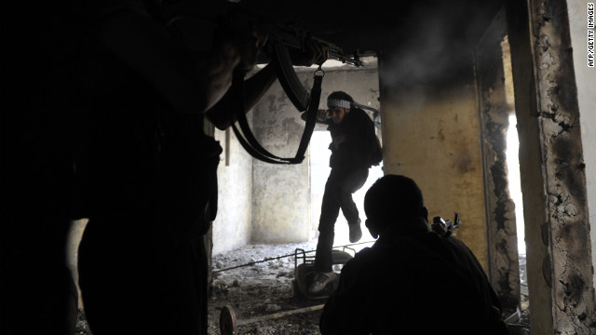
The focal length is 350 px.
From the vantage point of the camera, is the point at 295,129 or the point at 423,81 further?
the point at 295,129

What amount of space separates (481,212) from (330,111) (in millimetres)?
1673

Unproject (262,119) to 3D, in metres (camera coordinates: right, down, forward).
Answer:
(-0.87, -1.16, 8.52)

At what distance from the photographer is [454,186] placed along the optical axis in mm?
3078

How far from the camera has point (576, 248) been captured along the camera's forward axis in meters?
1.61

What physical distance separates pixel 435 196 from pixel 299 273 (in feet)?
4.62

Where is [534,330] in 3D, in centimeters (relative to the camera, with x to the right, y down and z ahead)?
(122, 84, 182)

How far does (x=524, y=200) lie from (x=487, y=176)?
4.15 feet

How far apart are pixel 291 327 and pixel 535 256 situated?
1.63 m

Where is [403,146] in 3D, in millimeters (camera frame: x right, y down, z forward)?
(963, -191, 3211)

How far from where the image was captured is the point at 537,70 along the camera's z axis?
169 cm

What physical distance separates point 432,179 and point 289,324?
172 cm

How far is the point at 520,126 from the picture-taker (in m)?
1.91

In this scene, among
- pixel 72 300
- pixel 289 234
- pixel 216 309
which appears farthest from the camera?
pixel 289 234

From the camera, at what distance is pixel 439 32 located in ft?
10.2

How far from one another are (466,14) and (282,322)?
9.19 ft

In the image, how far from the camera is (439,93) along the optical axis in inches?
125

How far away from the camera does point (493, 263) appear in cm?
302

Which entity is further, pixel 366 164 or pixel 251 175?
pixel 251 175

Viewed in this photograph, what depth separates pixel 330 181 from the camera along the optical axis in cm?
354

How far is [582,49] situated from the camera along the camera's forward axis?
1.70 m

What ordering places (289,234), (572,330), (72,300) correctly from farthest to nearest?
(289,234) → (572,330) → (72,300)

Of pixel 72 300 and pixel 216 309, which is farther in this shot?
pixel 216 309
